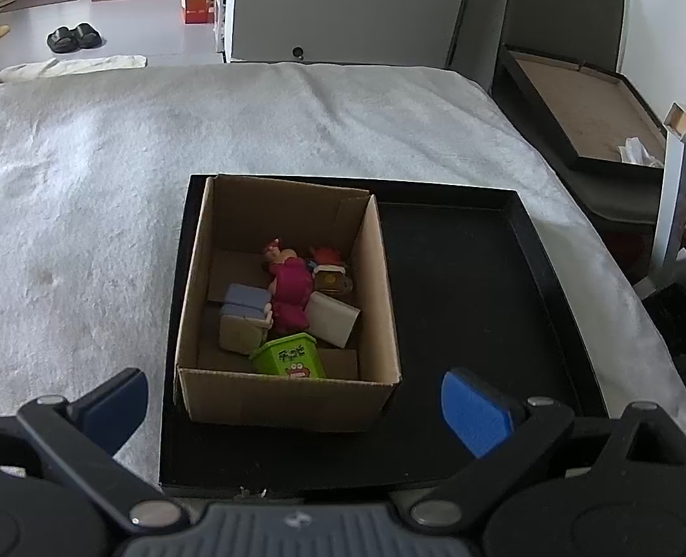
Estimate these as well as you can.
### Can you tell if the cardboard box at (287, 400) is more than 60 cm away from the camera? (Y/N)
N

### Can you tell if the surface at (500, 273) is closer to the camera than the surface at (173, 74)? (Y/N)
Y

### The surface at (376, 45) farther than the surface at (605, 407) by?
Approx. 127 cm

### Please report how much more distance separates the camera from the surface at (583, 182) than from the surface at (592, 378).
Approx. 30 cm

